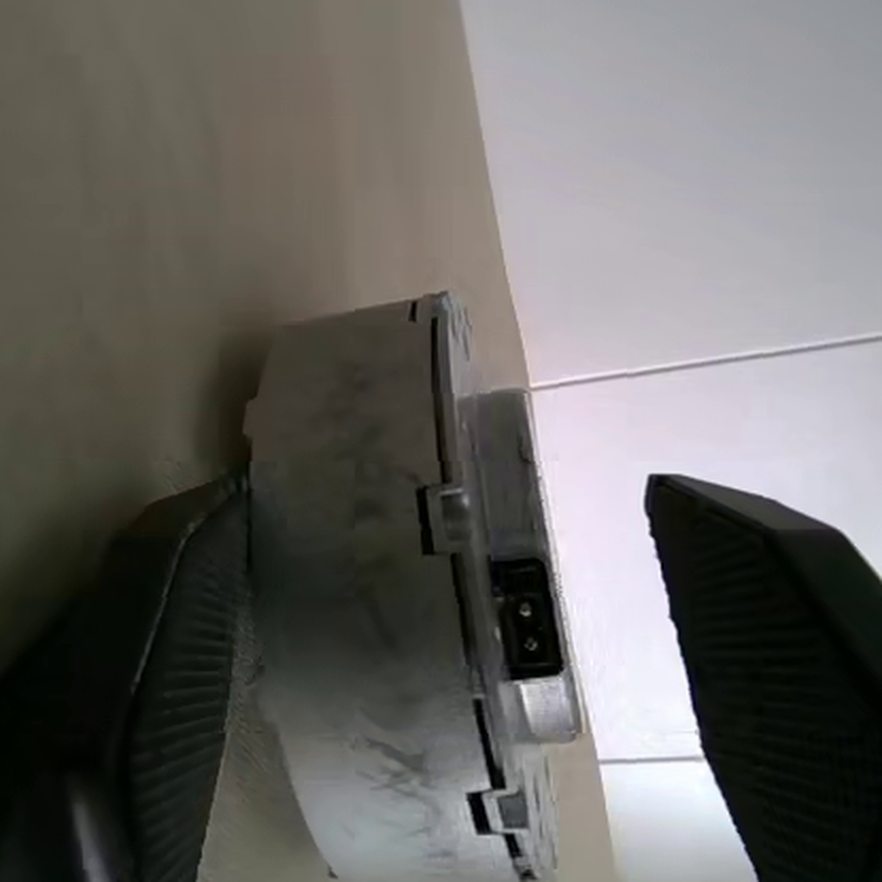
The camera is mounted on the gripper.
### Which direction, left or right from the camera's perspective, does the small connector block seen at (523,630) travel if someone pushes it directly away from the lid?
right

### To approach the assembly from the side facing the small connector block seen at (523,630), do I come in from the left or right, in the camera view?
right

